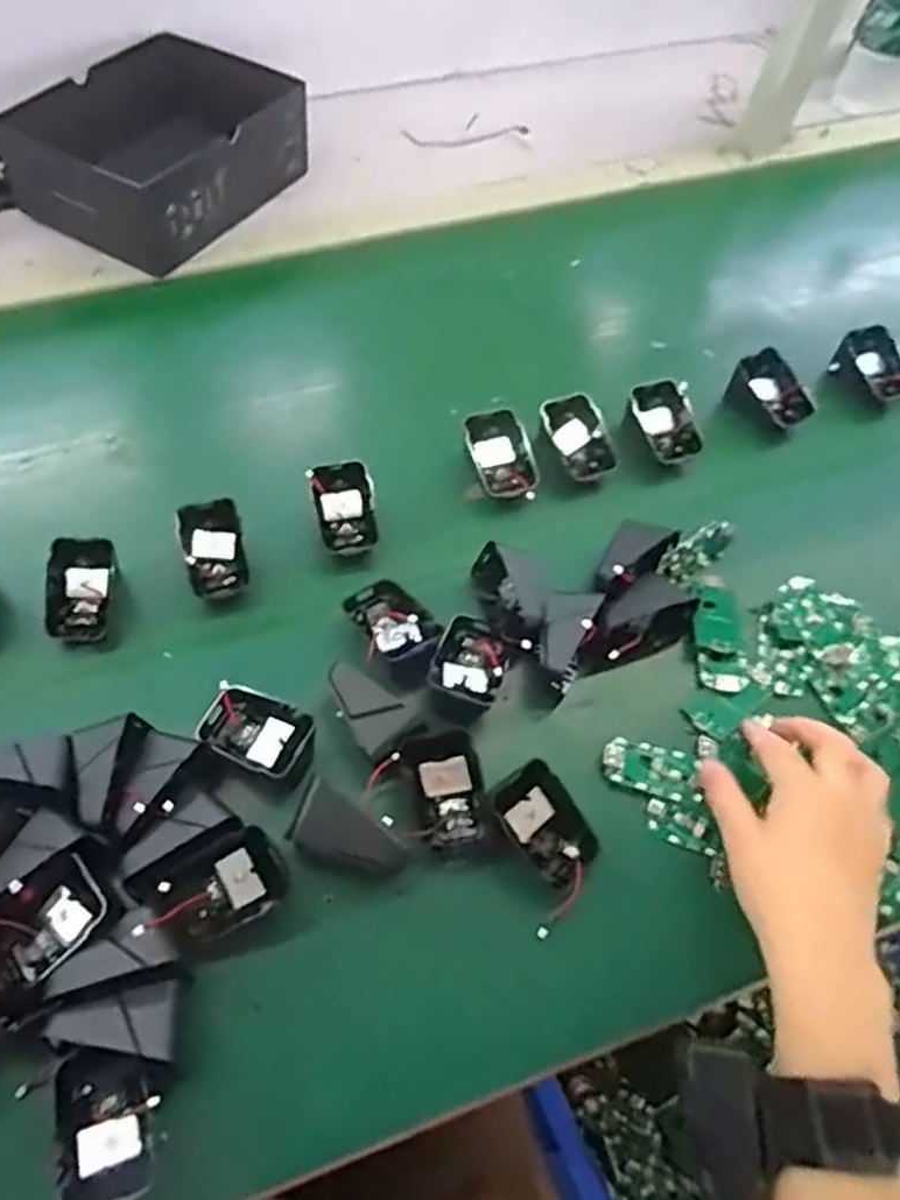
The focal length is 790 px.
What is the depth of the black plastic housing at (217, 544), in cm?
55.0
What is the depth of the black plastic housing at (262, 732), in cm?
47.8
